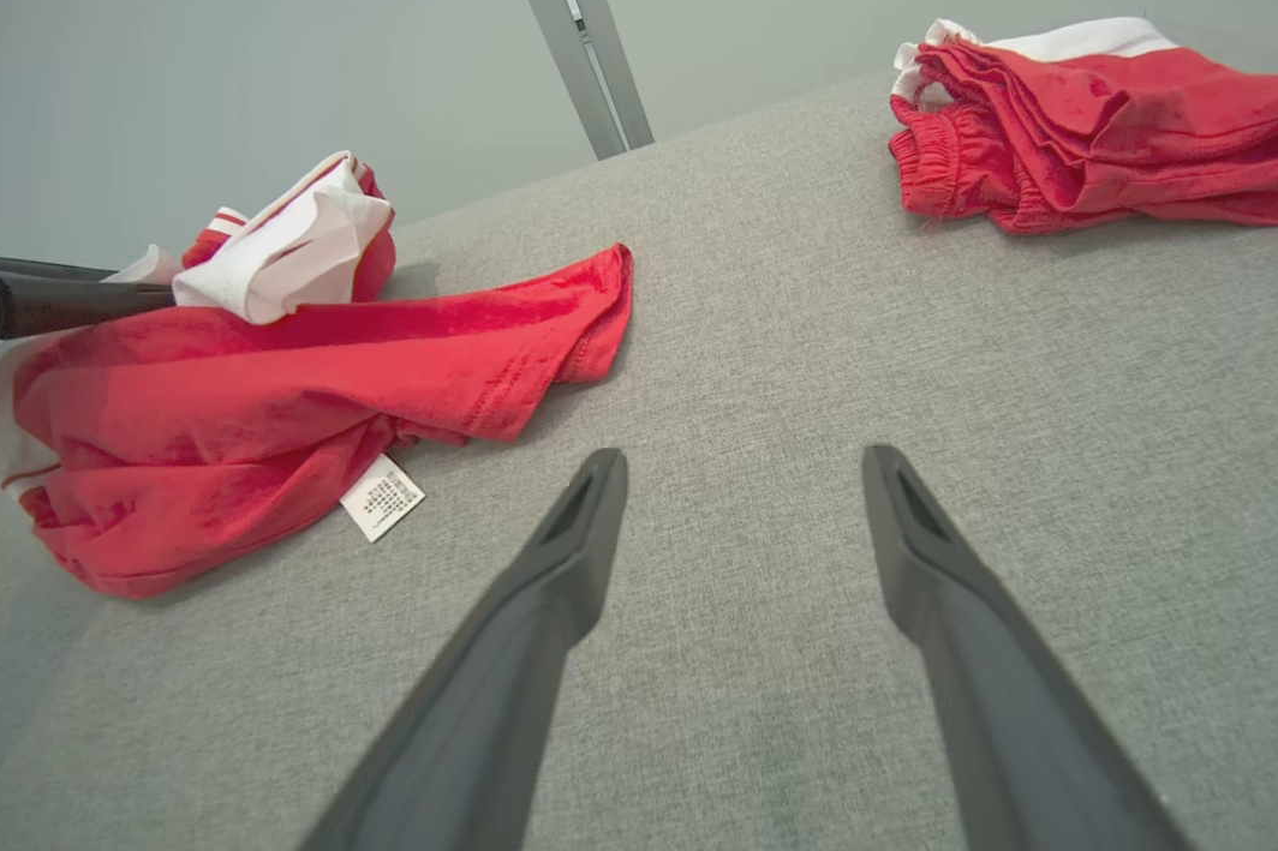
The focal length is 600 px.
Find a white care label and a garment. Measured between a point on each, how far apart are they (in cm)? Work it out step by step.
White care label: pixel (383, 492), depth ≈ 23.7 cm
Garment: pixel (213, 420), depth ≈ 22.4 cm
Offset across the image ≈ 6.8 cm
Depth offset = 23.7 − 22.4 = 1.3 cm
Total distance = √(offset across the image² + depth offset²) = √(6.8² + 1.3²) = 6.9 cm
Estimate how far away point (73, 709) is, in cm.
21.7
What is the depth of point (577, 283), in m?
0.297
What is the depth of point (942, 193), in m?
0.246
